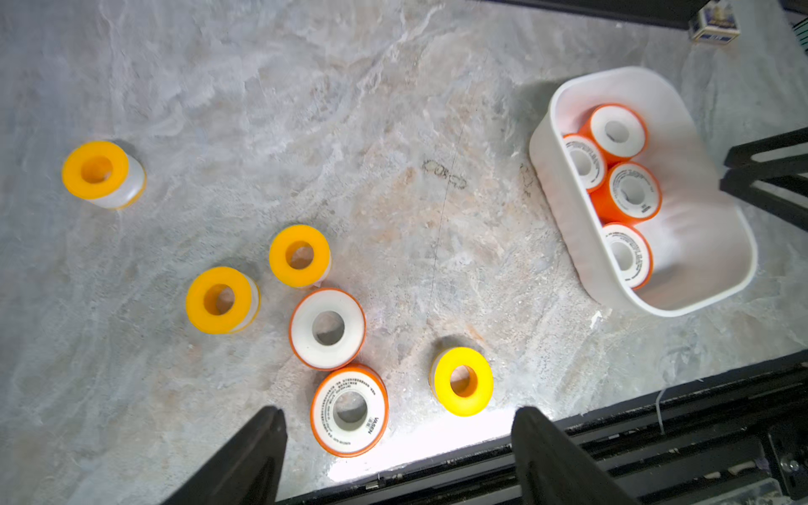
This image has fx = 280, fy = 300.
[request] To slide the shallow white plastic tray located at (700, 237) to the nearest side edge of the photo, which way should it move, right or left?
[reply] right
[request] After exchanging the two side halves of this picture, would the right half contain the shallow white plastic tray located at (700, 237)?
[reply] no
